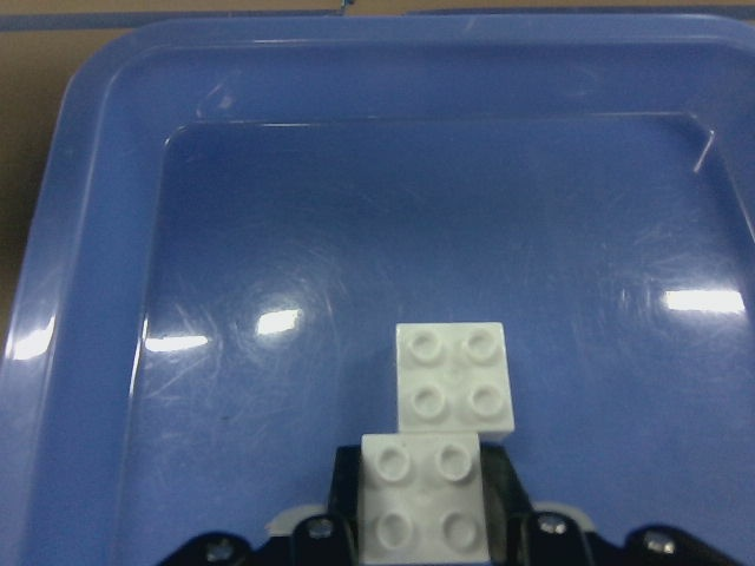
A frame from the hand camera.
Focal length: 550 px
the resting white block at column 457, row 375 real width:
32 mm
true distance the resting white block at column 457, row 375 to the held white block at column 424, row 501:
36 mm
